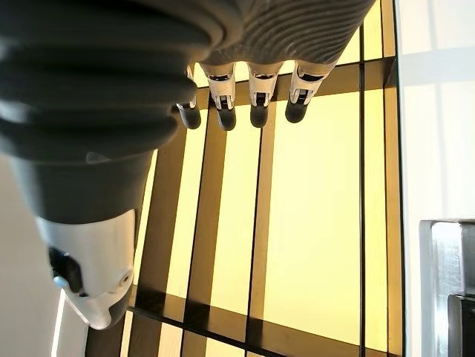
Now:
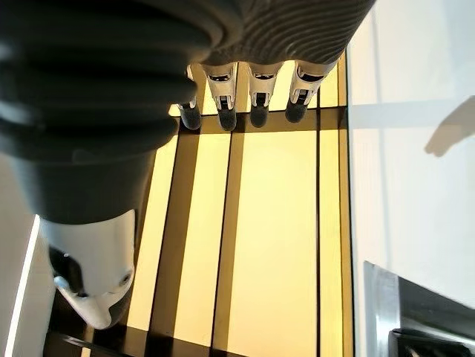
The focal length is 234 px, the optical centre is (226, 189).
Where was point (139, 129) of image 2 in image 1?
on the gripper
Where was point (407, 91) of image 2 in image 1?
[467, 34]
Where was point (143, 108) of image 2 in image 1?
on the gripper
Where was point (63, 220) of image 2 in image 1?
on the gripper
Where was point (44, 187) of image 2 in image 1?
on the gripper
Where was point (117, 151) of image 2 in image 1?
on the gripper
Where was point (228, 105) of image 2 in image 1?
on the gripper
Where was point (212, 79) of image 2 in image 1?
on the gripper
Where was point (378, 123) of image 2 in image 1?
[433, 71]
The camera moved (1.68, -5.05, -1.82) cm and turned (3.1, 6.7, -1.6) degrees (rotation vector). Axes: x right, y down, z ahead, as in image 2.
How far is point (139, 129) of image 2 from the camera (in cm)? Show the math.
Same point in image 1: it moves with the camera, so can't triangulate
Depth by eye ≈ 6.2 cm
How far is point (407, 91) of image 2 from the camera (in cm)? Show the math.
Same point in image 1: (467, 34)
Lens distortion: too large to triangulate
Depth by eye ≈ 58.2 cm
